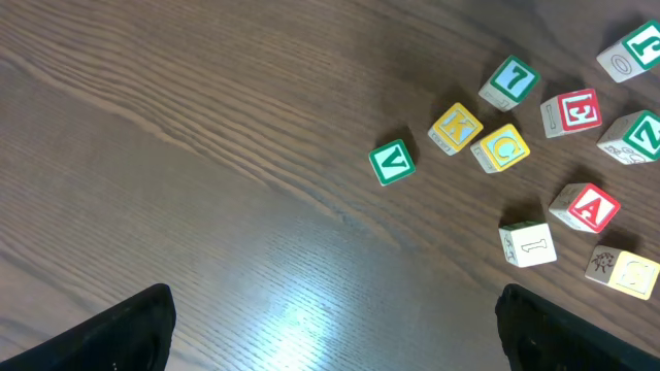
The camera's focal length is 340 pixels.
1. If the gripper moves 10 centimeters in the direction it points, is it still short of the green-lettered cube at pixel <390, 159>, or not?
yes
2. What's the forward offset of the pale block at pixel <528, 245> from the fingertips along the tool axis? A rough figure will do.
approx. 15 centimeters
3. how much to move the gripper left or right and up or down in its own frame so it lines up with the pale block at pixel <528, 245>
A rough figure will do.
right 16 centimeters and down 9 centimeters
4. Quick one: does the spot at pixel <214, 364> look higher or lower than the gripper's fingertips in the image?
lower
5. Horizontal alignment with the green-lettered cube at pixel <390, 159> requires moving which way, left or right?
right
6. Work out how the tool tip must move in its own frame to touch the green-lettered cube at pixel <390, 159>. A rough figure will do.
right 5 centimeters, down 3 centimeters and forward 19 centimeters
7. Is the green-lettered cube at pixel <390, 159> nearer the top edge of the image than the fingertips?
yes
